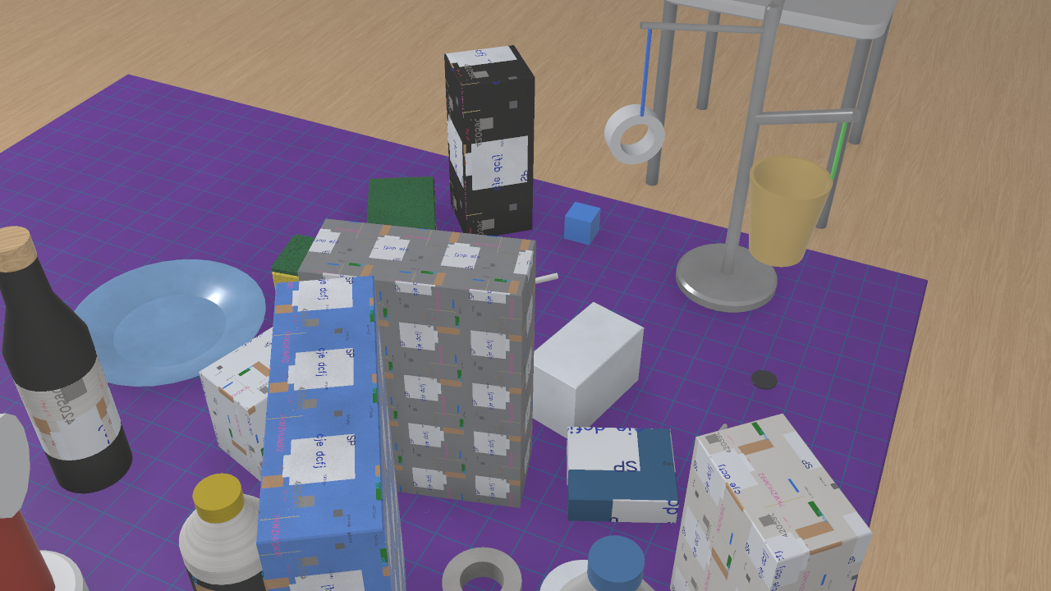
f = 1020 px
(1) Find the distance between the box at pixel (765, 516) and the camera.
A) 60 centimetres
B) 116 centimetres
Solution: A) 60 centimetres
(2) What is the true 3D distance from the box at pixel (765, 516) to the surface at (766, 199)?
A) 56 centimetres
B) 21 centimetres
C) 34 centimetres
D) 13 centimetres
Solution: C) 34 centimetres
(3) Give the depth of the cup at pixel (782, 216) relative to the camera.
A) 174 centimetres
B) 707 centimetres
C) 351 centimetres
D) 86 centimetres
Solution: D) 86 centimetres
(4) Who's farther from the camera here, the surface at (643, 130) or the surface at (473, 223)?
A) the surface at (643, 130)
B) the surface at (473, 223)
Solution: A) the surface at (643, 130)
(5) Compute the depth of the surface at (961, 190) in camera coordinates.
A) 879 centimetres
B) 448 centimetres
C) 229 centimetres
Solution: C) 229 centimetres
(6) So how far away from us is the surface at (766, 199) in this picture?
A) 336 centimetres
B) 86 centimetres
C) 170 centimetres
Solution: B) 86 centimetres
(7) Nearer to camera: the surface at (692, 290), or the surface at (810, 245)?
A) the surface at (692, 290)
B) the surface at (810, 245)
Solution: A) the surface at (692, 290)
